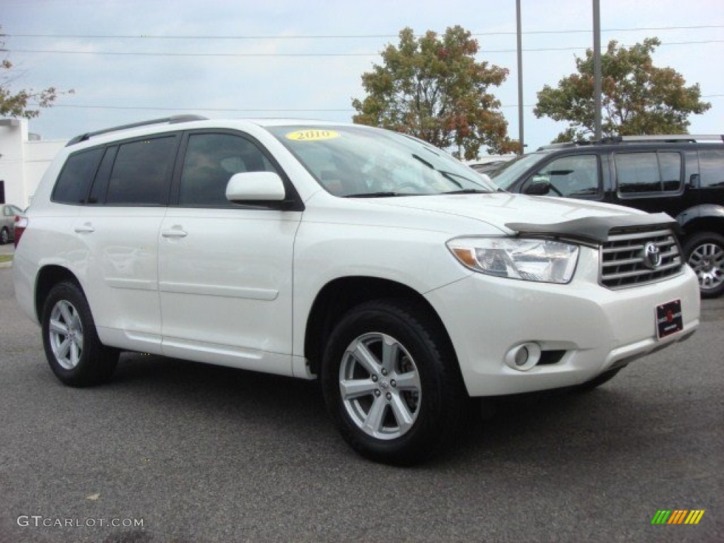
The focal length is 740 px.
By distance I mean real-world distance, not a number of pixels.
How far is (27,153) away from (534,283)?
43.1 metres

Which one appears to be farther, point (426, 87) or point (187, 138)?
point (426, 87)

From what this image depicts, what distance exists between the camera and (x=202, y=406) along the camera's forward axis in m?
4.89

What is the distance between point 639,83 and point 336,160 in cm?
3255

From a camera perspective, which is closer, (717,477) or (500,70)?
(717,477)

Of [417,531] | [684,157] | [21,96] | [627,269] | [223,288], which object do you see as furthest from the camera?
[21,96]

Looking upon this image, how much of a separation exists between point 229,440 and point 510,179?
5.47 metres

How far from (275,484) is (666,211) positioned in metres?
6.69

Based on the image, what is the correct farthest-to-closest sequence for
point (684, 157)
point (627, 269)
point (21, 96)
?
point (21, 96) > point (684, 157) > point (627, 269)

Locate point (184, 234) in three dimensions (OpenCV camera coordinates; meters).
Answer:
(-1.08, -0.22, 4.48)

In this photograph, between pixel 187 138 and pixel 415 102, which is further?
pixel 415 102

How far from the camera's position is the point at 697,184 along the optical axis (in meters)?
8.64

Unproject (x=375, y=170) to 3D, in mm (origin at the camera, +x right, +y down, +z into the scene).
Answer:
(80, -588, 4312)

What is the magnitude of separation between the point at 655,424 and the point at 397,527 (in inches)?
74.4

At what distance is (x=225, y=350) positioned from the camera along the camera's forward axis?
4.31 m

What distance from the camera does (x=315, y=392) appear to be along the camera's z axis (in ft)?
17.1

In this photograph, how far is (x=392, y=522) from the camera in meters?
3.05

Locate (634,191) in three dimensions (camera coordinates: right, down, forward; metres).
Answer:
(3.17, -0.92, 8.59)

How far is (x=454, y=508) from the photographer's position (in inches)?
124

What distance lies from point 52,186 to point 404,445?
383 cm

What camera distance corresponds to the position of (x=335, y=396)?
12.5ft

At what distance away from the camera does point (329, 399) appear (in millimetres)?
3826

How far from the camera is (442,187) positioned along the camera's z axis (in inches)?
175
